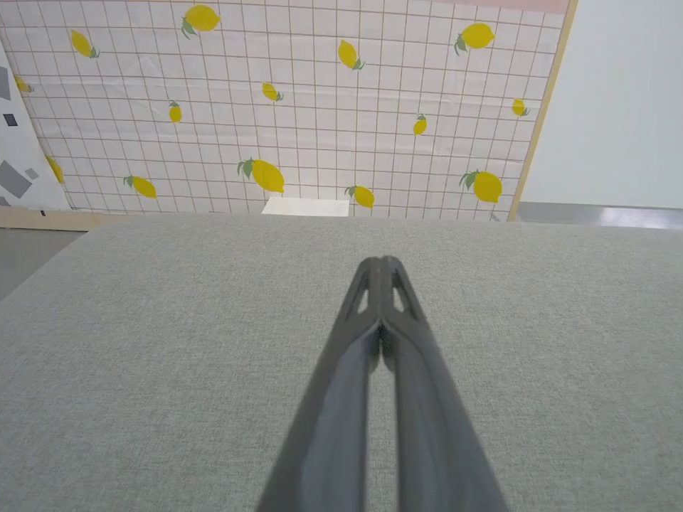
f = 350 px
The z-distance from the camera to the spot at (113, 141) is 0.89 m.
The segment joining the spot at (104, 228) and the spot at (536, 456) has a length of 0.50 m.
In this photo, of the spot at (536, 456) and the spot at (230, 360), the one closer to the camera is the spot at (536, 456).
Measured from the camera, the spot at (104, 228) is 0.44 m away.
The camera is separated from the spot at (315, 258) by 0.36 m.
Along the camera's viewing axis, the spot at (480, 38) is 0.71 m out.
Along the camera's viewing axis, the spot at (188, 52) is 0.76 m out.
